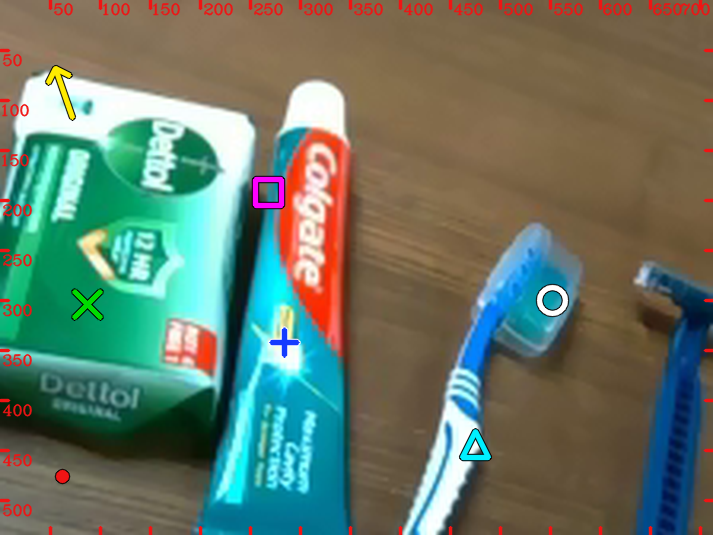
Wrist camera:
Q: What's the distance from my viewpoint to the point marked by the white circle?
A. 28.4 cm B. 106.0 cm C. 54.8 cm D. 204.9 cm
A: A.
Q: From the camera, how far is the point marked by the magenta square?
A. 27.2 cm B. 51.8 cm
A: A.
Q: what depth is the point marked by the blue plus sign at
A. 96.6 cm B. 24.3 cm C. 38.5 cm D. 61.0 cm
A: B.
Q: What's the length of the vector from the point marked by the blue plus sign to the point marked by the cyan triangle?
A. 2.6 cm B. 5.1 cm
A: B.
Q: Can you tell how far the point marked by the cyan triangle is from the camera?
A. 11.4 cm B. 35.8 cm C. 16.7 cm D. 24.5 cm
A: D.
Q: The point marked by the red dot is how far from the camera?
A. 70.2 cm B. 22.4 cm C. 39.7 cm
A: B.
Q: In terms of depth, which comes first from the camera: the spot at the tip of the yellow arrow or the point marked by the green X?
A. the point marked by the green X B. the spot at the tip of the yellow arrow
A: A.
